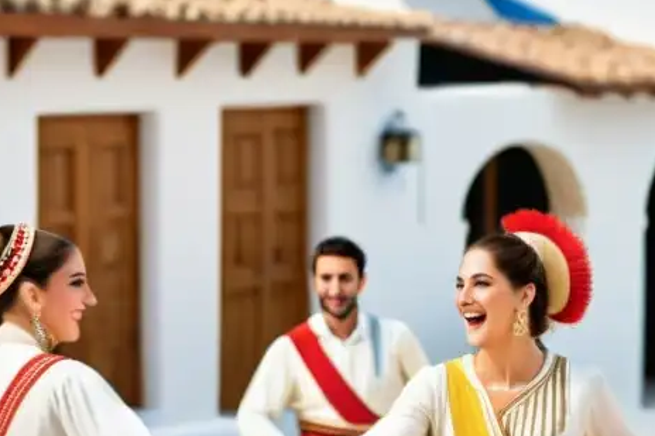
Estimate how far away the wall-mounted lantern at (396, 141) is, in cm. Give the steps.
Endpoints: (396, 111), (396, 169)
True size ≈ 37.1 cm
Size in the image = 169 - 111 = 58 px
Focal length ≈ 2900 px
Distance from the camera = focal length * true size / size in the image = 2900 * 37.1 / 58 = 1855.0 cm
